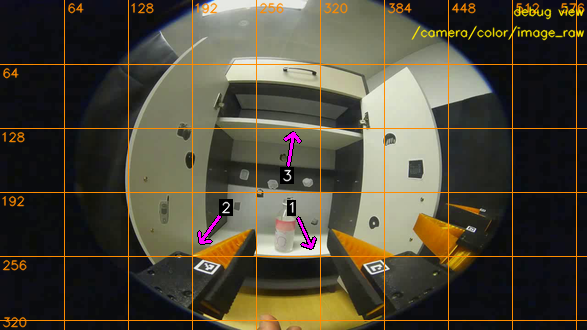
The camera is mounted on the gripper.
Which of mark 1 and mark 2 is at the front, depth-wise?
mark 2
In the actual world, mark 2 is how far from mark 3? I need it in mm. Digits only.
471
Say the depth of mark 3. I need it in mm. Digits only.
474
